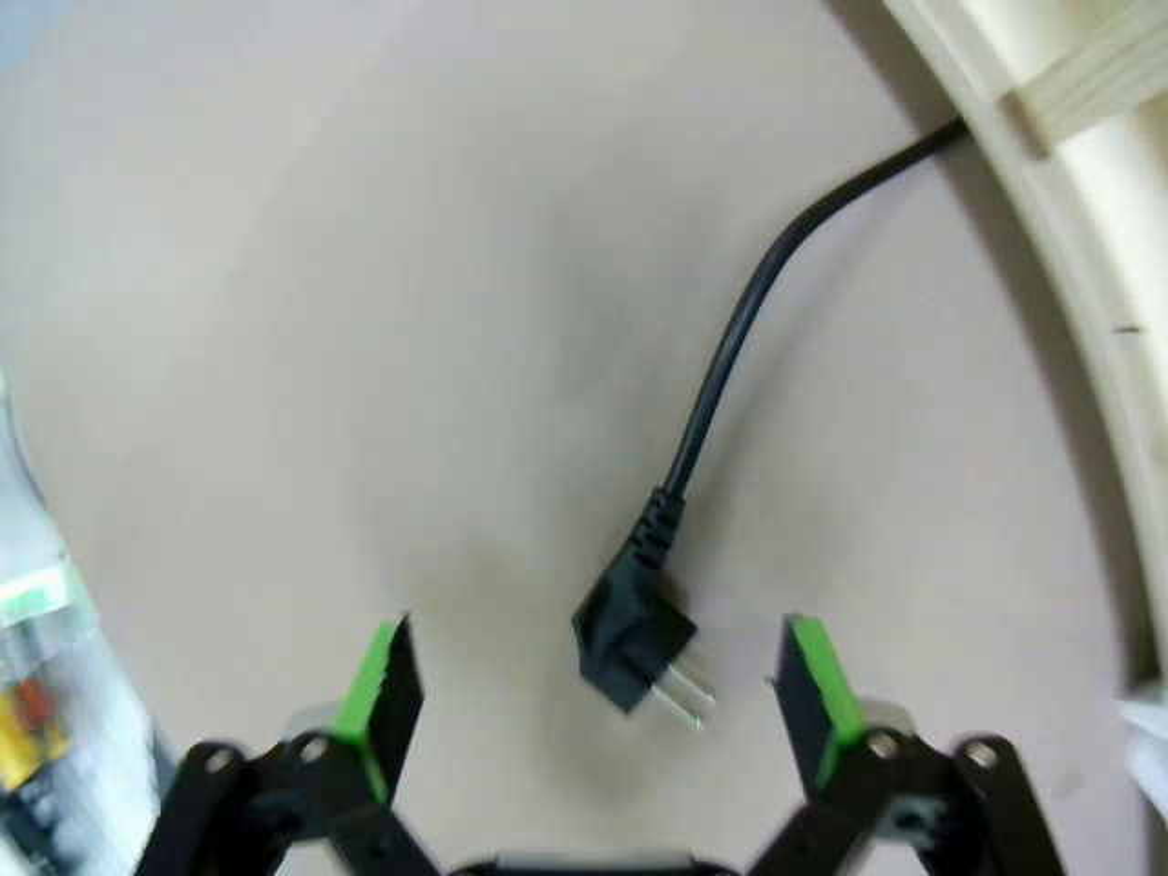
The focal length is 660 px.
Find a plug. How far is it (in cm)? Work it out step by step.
Position in the image: (634, 637)
Endpoints: (573, 623), (676, 608)
Apparent span = sqrt((676 - 573)^2 + (623 - 608)^2) = 104 px
Physical span: about 3.2 cm
Distance from the camera = focal length * physical span / apparent span = 660 * 3.2 / 104 = 20.3 cm
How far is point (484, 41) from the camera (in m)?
0.203
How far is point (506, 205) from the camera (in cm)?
21.0
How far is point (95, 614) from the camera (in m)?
0.246
